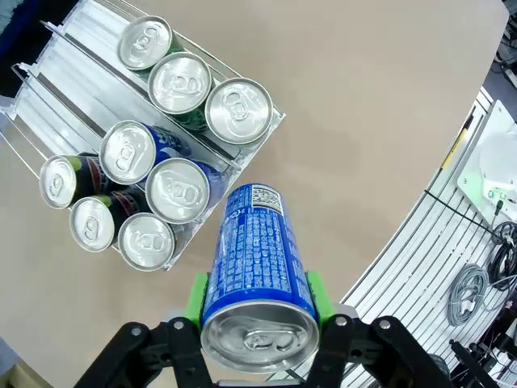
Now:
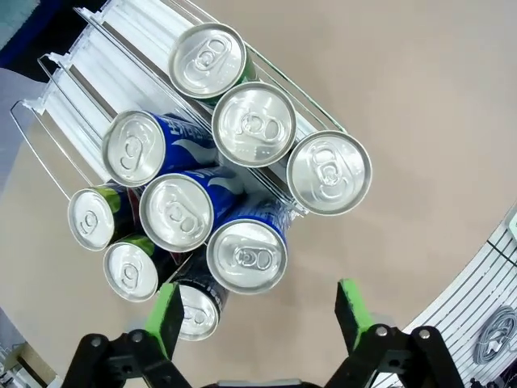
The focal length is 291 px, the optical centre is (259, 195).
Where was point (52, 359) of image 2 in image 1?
[34, 359]
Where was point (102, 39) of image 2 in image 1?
[65, 47]
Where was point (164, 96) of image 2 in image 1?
[117, 89]
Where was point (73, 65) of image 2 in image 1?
[40, 73]
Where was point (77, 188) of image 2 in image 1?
hidden
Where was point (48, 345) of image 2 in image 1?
[29, 345]
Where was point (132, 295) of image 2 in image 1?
[93, 246]
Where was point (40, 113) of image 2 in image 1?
[13, 118]
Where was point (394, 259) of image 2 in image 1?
[334, 211]
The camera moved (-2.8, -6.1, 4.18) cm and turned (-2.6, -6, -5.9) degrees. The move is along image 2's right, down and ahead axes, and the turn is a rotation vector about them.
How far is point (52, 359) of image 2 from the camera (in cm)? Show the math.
Same point in image 1: (34, 359)
Lens distortion: too large to triangulate
Depth: about 40.9 cm
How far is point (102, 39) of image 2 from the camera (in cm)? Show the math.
Same point in image 1: (65, 47)
Lens distortion: too large to triangulate
Depth: about 30.3 cm
